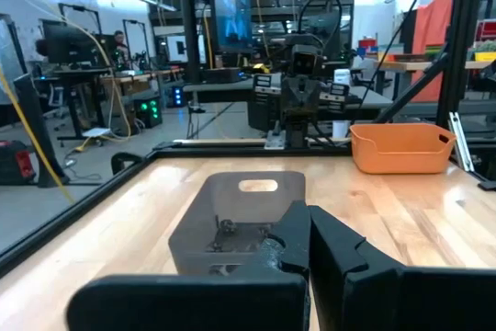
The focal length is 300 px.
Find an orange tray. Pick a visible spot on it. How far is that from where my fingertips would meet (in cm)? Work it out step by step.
Where the fingertips would meet: at (304, 221), depth ≈ 11.0 cm
Orange tray: at (394, 155), depth ≈ 61.0 cm
Forward = object depth − fingertip depth = 61.0 − 11.0 = 50.0 cm
Right of the fingertips ≈ 23.1 cm
Down from the fingertips ≈ -4.6 cm
Total distance = √(forward² + right² + down²) = √(50.0² + 23.1² + (-4.6)²) = 55.3 cm
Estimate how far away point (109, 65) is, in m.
4.150
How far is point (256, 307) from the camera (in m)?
0.036
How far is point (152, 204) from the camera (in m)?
0.538
